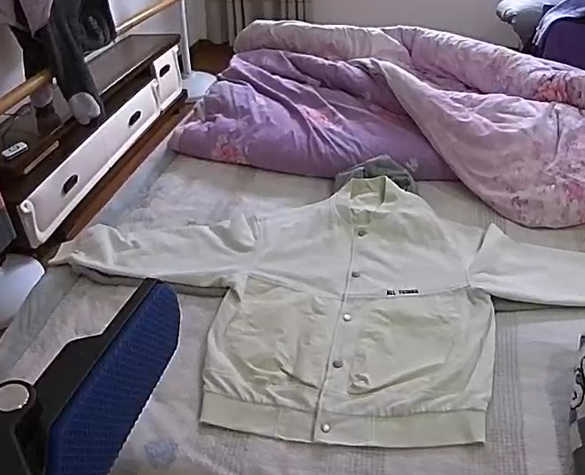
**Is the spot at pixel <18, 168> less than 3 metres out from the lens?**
yes

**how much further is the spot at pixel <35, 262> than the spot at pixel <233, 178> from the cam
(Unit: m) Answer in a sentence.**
Taking the spot at pixel <233, 178> as the reference, the spot at pixel <35, 262> is farther away by 0.44 metres.

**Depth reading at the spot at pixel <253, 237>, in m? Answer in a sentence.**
The range from the camera to the spot at pixel <253, 237> is 1.20 metres.

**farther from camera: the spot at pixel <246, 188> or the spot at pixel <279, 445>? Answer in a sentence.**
Of the two, the spot at pixel <246, 188> and the spot at pixel <279, 445>, the farther is the spot at pixel <246, 188>.

